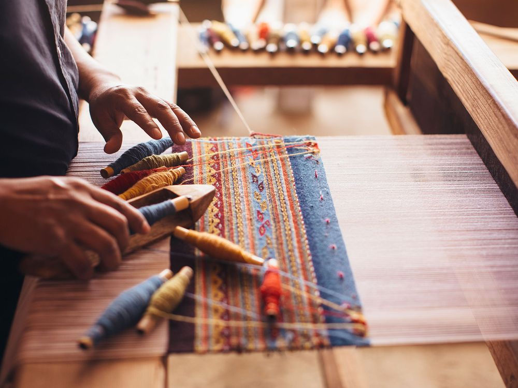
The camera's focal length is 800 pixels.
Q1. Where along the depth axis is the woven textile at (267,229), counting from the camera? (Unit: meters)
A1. 1.095 meters

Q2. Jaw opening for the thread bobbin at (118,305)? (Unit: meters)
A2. 0.036 meters

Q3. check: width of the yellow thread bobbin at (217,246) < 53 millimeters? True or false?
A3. true

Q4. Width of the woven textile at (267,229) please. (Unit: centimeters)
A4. 28.8 centimeters

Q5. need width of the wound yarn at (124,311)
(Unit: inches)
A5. 1.5 inches

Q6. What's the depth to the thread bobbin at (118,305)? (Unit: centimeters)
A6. 93.9 centimeters

